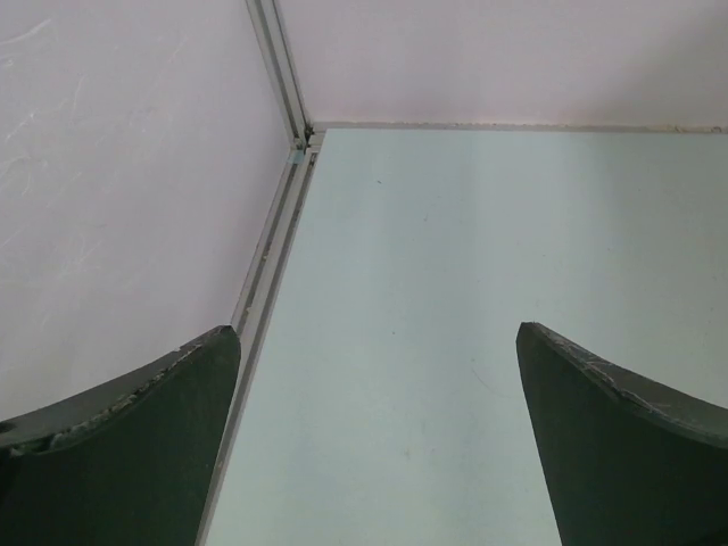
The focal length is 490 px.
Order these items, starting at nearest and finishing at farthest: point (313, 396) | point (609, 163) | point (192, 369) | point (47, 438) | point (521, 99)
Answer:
point (47, 438) < point (192, 369) < point (313, 396) < point (609, 163) < point (521, 99)

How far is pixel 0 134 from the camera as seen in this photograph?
30.5 centimetres

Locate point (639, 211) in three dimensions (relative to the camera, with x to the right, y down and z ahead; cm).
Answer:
(34.0, -7.6, 58.8)

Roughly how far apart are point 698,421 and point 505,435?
41.4cm

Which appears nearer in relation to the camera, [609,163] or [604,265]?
[604,265]

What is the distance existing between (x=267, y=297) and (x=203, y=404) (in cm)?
48.2

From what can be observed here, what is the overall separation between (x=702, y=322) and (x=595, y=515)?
1.662 ft

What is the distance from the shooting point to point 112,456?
8.4 cm

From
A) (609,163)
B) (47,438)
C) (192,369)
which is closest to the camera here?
(47,438)

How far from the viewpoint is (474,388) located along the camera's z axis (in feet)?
1.60

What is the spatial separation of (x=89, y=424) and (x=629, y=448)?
0.288ft

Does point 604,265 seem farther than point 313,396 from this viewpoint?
Yes

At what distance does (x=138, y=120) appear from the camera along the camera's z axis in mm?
426

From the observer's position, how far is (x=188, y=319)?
1.736 ft

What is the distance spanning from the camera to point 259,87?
0.66 m

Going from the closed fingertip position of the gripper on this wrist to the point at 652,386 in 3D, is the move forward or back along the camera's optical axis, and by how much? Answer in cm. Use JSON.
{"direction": "back", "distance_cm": 5.5}

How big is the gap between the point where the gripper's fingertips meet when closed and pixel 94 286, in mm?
324

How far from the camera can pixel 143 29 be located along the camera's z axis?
424mm

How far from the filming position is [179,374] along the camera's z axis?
0.11 metres

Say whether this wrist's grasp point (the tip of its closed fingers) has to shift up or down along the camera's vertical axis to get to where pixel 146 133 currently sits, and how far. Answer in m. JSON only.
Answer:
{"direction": "up", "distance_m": 0.143}

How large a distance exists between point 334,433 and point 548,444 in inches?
15.25

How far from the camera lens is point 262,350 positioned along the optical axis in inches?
21.44

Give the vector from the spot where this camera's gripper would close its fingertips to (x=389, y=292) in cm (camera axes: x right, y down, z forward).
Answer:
(2.6, 0.4, 41.6)

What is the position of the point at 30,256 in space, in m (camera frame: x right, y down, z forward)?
(-0.223, -0.011, 0.333)

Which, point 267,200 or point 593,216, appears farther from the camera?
point 267,200

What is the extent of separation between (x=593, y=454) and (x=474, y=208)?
55.1 centimetres

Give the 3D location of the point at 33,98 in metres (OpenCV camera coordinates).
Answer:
(-0.216, -0.114, 0.325)
